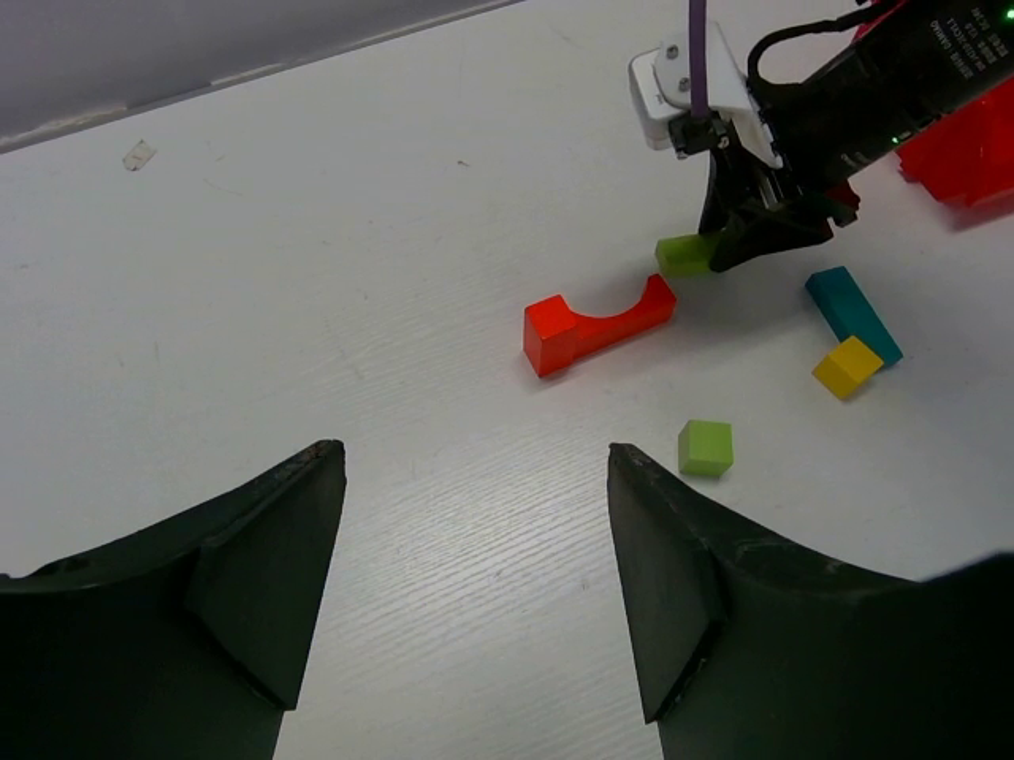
> if the fingers only open to 6.5 centimeters, is the yellow cube at pixel [850, 364] too wide for them?
no
> To be horizontally centred in the wrist-camera photo, does the block at pixel [705, 442] need to move right or left?
left
> Left or right: in which direction does the yellow cube at pixel [850, 364] need to move to be horizontally centred, with the camera kept still?
left
